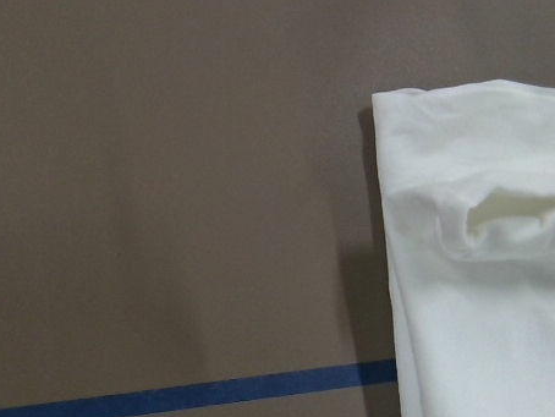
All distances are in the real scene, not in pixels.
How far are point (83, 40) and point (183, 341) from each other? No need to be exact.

15 centimeters

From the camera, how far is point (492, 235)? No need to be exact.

27 centimeters

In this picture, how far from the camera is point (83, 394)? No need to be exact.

23 centimeters

